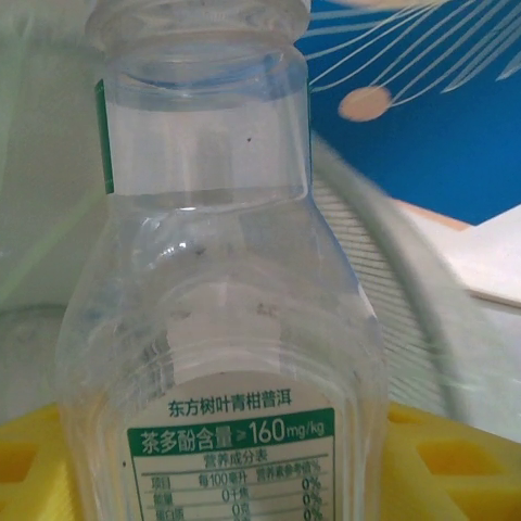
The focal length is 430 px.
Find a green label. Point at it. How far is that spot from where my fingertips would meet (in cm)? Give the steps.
Where the fingertips would meet: pixel (234, 418), depth ≈ 9.4 cm
Green label: pixel (173, 440), depth ≈ 5.6 cm
Forward = object depth - fingertip depth = 5.6 - 9.4 = -3.8 cm
Right of the fingertips ≈ -0.9 cm
Down from the fingertips ≈ -1.1 cm
Total distance = √(forward² + right² + down²) = √((-3.8)² + (-0.9)² + (-1.1)²) = 4.1 cm
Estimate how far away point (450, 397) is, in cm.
14.7
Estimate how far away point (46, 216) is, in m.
0.207
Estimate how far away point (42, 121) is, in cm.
16.1
